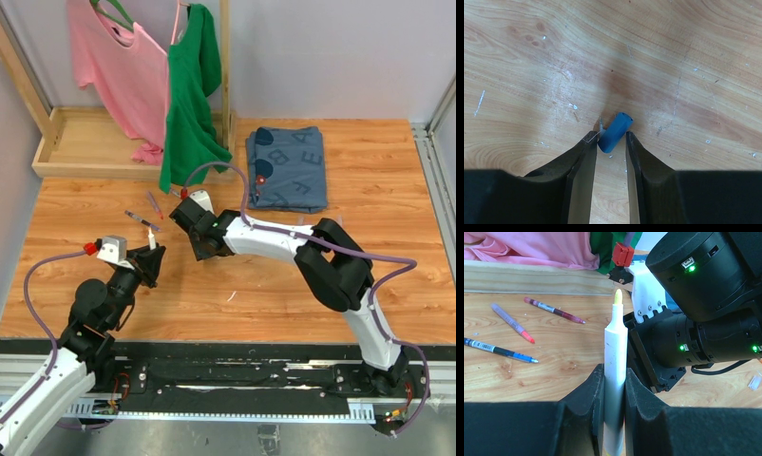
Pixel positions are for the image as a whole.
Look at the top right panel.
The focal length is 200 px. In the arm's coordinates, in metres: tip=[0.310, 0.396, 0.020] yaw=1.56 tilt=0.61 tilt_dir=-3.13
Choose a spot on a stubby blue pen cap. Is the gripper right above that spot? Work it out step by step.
Stubby blue pen cap: pixel (615, 132)
Spot straight below the gripper: (611, 137)
Offset right in the picture ≈ 0.003 m
Offset up in the picture ≈ 0.005 m
Picture right, in the arm's axes = (cos(yaw), sin(yaw)) = (cos(1.56), sin(1.56)) = (0.011, 1.000)
Picture up, in the arm's axes = (-sin(yaw), cos(yaw)) = (-1.000, 0.011)
Move = offset right * picture right + offset up * picture up = 0.003 * (0.011, 1.000) + 0.005 * (-1.000, 0.011) = (-0.005, 0.003) m
New position = tip + move = (0.310, 0.396) + (-0.005, 0.003) = (0.305, 0.399) m
Length of the move = sqrt((-0.005)^2 + 0.003^2) = 0.006 m
Lined up (within 0.02 m)? 0.006 < 0.02, so yes
